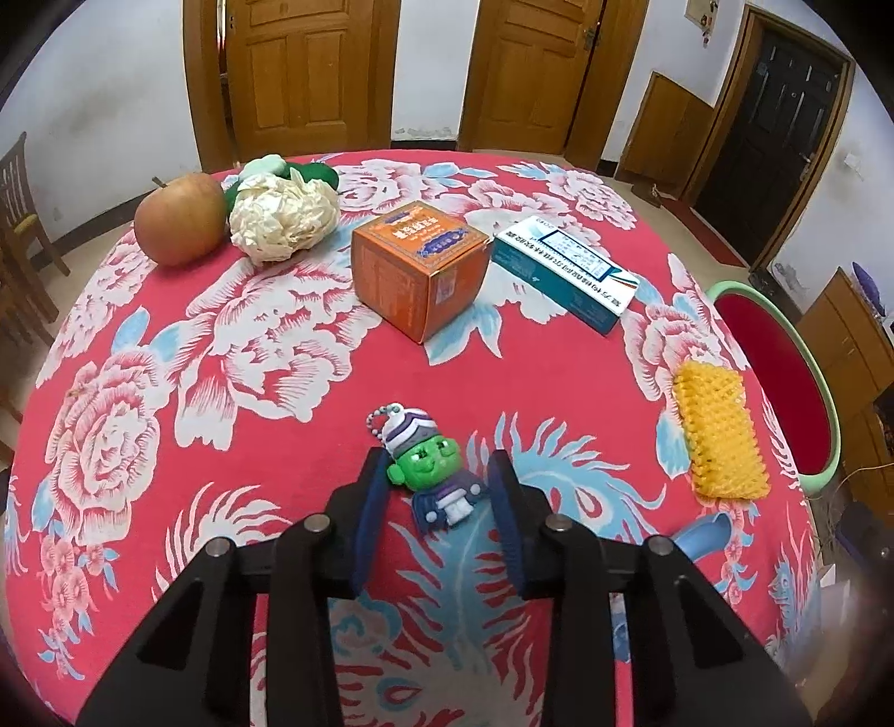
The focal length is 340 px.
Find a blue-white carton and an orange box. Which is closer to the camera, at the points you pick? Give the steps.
Blue-white carton: at (564, 268), depth ≈ 18.5 cm
Orange box: at (417, 268), depth ≈ 13.1 cm
Depths: 13.1 < 18.5
Answer: orange box
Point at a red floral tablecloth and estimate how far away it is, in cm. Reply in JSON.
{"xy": [252, 346], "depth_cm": 15.4}
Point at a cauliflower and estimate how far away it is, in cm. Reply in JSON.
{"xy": [283, 215], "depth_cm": 16.4}
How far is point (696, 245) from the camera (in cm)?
155.5
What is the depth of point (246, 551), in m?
0.067
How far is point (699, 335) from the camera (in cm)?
20.2
